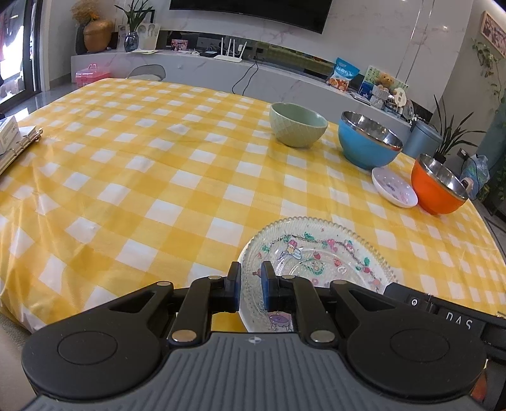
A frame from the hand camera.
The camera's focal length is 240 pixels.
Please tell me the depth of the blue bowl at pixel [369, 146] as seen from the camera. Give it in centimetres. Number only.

32

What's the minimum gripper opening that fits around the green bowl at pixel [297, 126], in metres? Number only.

0.08

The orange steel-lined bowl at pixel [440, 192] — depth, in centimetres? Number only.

28

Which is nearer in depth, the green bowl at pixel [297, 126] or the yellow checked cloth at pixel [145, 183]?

yellow checked cloth

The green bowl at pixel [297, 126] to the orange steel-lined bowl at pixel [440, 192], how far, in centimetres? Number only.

24

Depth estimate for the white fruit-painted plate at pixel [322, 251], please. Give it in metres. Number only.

0.20

